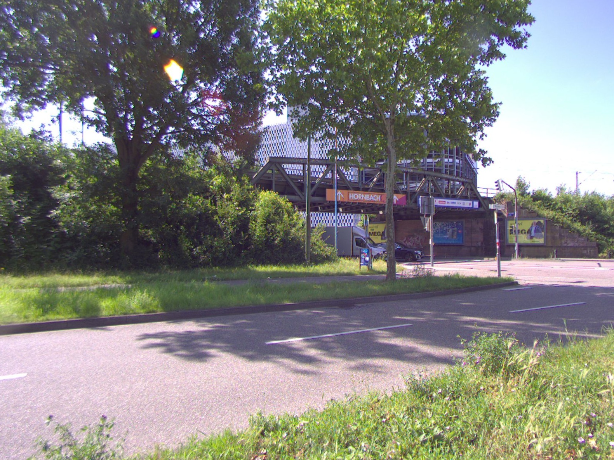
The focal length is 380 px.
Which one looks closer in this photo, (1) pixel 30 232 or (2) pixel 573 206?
(1) pixel 30 232

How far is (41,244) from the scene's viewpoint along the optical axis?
59.0 ft

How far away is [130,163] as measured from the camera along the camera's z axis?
18.3 m

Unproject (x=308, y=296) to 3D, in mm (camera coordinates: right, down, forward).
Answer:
(46, 1686, 10099)

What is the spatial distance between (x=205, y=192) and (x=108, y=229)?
6783 mm

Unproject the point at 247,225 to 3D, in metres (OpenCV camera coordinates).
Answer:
(-3.55, -0.23, 23.04)

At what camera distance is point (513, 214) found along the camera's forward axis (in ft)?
113

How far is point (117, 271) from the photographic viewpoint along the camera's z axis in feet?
57.7

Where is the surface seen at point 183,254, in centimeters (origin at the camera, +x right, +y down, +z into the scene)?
(-641, 121, 2017)

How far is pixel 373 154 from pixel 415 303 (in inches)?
305

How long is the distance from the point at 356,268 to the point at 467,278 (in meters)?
6.03

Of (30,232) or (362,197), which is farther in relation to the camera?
(362,197)

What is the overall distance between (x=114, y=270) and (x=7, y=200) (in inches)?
233

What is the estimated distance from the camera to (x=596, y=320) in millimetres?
7116

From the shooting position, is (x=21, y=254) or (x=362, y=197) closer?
(x=21, y=254)

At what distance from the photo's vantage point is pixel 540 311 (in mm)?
8011

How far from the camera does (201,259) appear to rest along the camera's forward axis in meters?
20.3

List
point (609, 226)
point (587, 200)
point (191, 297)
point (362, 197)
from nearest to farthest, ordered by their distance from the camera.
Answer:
point (191, 297), point (362, 197), point (609, 226), point (587, 200)

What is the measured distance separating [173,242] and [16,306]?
12.7 meters

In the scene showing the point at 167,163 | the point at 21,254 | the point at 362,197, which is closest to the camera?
the point at 167,163

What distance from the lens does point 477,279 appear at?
1378 cm

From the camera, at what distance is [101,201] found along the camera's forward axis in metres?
18.4

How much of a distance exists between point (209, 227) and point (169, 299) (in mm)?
13981
